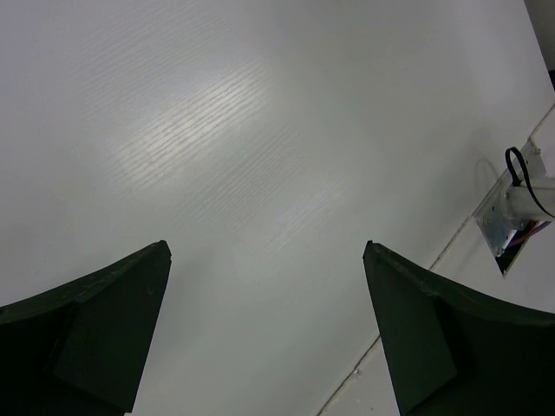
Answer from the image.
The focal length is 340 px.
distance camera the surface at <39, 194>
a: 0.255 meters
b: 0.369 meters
a
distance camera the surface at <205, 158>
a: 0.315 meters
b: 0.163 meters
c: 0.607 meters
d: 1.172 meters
a
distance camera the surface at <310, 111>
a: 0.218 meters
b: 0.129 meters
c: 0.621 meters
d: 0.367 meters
d
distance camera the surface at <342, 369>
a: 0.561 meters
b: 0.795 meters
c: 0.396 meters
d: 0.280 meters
c
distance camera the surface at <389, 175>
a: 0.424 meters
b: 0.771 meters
a
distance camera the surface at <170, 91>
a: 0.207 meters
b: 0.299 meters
b
